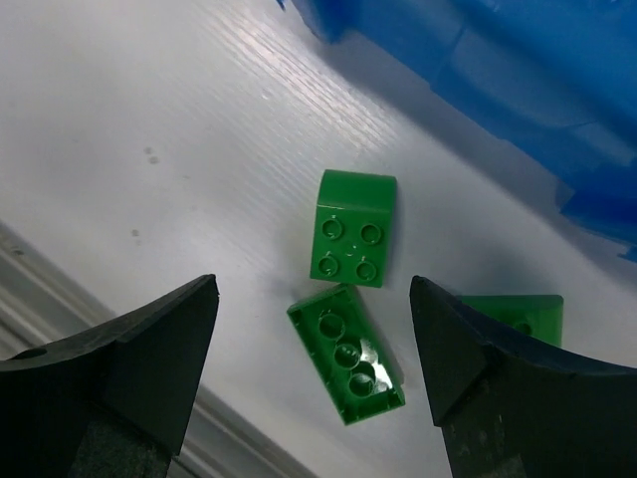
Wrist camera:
Bucketing x into two bins where bin 0 is the right half, which does the green brick at (533, 316) fall in, column 1 or column 0? Answer: Column 0
To line the green brick at (533, 316) up vertically with the green lego at (332, 328) in the picture, must the green brick at (533, 316) slide to the right? Answer: No
